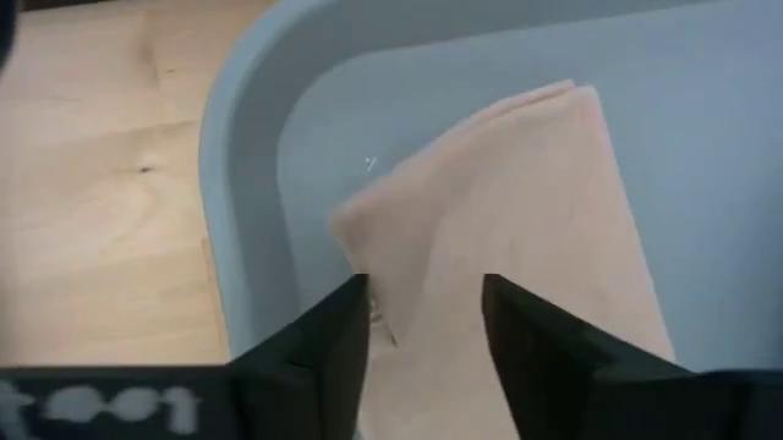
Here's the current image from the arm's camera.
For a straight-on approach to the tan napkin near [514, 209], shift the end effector 3.5 cm to the right and 0.9 cm up.
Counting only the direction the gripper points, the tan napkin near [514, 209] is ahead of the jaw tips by 4.6 cm.
